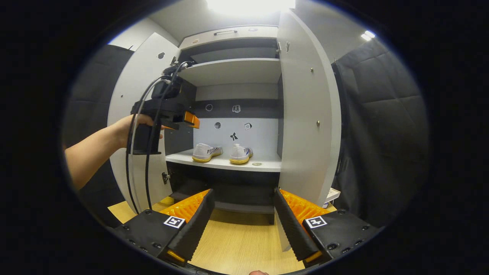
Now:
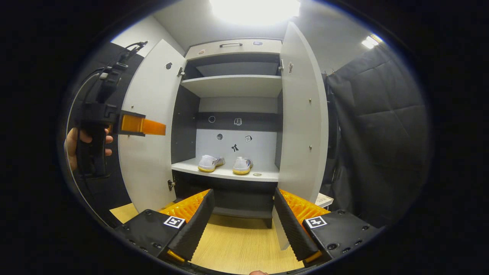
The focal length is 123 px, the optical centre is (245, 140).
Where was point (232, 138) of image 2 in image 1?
[230, 127]
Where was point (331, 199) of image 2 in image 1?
[337, 192]
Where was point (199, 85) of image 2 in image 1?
[194, 73]
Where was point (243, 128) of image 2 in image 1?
[242, 115]
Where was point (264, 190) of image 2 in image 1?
[265, 181]
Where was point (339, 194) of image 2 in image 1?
[345, 187]
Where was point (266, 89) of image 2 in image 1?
[265, 73]
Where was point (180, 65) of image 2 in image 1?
[174, 54]
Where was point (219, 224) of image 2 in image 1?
[217, 220]
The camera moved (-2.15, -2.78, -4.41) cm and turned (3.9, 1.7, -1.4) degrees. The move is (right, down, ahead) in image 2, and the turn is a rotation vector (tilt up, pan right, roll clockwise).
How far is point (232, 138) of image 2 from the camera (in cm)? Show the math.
In image 1: (230, 127)
Lens distortion: small
Without the rotation = (230, 127) rotated by (-3.9, -1.7, 1.4) degrees = (227, 135)
Disparity in x = 227 − 232 = -5 px, too small to triangulate
Estimated depth ≈ 71.5 cm
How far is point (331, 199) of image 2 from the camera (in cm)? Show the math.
In image 1: (337, 192)
Lens distortion: too large to triangulate
Estimated depth ≈ 56.9 cm
